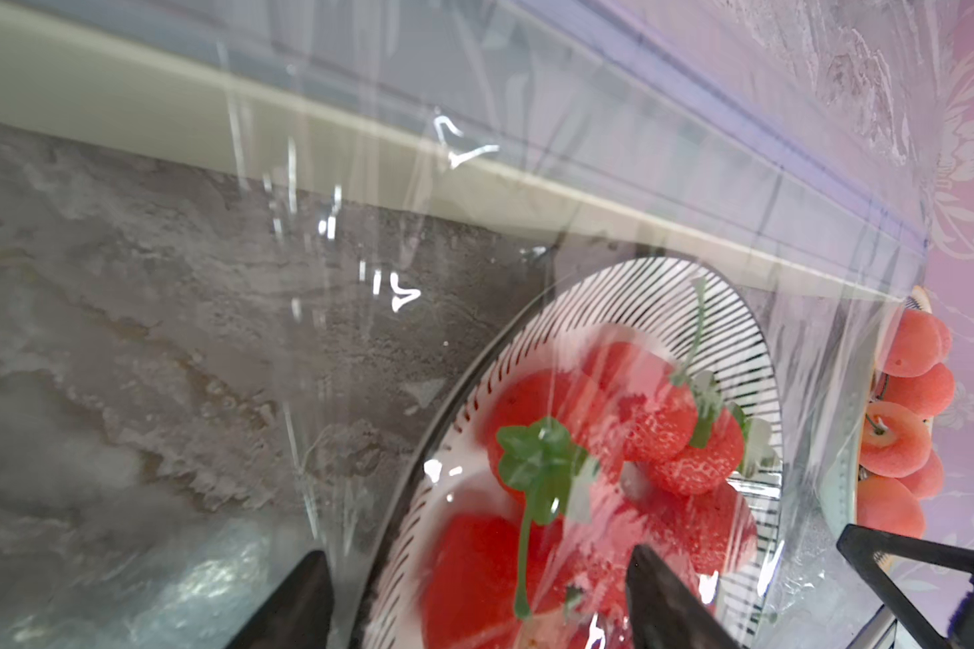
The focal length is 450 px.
Operator: What is the forward (approach-axis) distance from the jaw tips to the plastic wrap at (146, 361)?
Robot: 20 millimetres
Operator: Tell me how to nudge the arm so it's aiming right at the plastic wrap.
A. right by 72 millimetres and up by 36 millimetres B. right by 72 millimetres and down by 36 millimetres C. left by 72 millimetres and up by 36 millimetres D. left by 72 millimetres and down by 36 millimetres
Robot: C.
